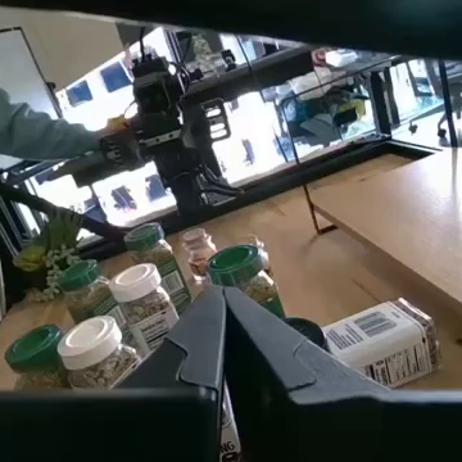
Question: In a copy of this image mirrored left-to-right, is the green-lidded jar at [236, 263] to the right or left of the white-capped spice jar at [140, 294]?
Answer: left

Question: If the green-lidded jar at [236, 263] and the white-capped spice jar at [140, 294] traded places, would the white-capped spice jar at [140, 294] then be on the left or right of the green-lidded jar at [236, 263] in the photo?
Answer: right

